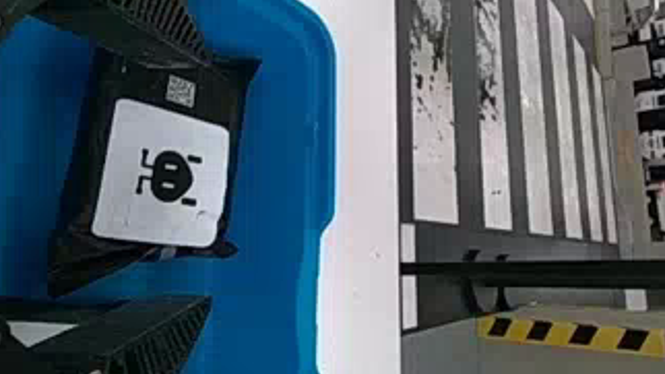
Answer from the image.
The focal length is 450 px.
Suppose the image is mirrored across its horizontal midline. Is the black packet @ (89,257) then left or right of centre? left
Suppose a robot drags the black packet @ (89,257) a little to the left. Relative to the image, is that away from the centre or toward the centre? away from the centre
